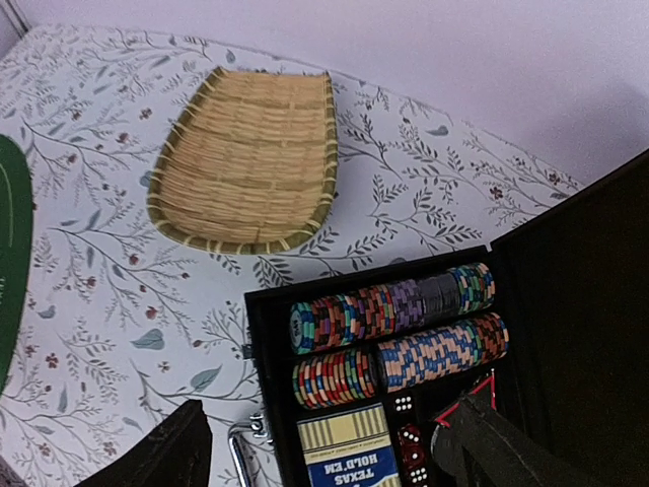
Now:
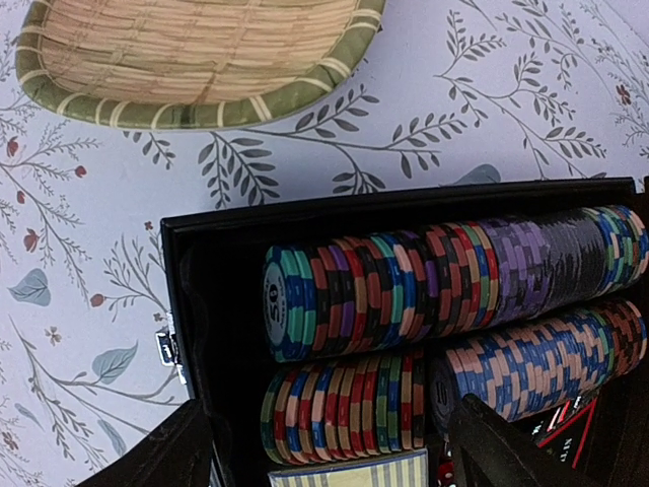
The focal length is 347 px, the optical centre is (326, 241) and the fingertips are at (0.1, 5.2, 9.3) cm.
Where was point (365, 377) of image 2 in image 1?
[340, 355]
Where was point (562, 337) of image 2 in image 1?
[441, 332]
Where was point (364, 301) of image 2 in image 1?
[333, 317]
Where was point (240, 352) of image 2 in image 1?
[281, 353]
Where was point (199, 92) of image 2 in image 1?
[254, 237]
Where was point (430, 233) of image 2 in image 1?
[360, 290]
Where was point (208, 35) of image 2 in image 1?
[251, 205]
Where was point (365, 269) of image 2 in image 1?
[333, 305]
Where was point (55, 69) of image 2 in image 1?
[173, 220]
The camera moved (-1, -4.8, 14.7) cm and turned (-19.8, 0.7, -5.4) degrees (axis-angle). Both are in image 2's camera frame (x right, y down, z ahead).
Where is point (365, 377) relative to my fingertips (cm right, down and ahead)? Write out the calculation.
In image 1: (340, 355)
Lens distortion: small
With the camera's turn undone = (340, 355) rotated by (19.8, -0.7, 5.4) degrees = (330, 232)
Disparity in y = 232 − 377 = -145 px
Pixels from centre = 232 − 241 = -9 px
Depth = (focal length × move down − pixels from centre × move ahead) / disparity = (347 × (-4.8) − (-9) × 14.7) / (-145) = (-1665.6 − (-132.3)) / (-145) = -1533.3 / (-145) = 10.6 cm
Right of the camera ≈ 1.3 cm
Down from the camera ≈ 4.4 cm
Offset = (right, down, depth) − fingertips = (1.3, 4.4, 10.6) − (0.1, 5.2, 9.3) = (1.2, -0.8, 1.3) cm
Is that point where the fingertips would close? maybe
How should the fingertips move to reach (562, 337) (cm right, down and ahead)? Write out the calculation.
In image 1: (441, 332)
Lens distortion: too large to triangulate
Depth ≈ 10.9 cm
Right of the camera ≈ 9.1 cm
Down from the camera ≈ 3.7 cm
Offset = (right, down, depth) − fingertips = (9.1, 3.7, 10.9) − (0.1, 5.2, 9.3) = (9.0, -1.5, 1.6) cm
Is that point where the fingertips would close? no
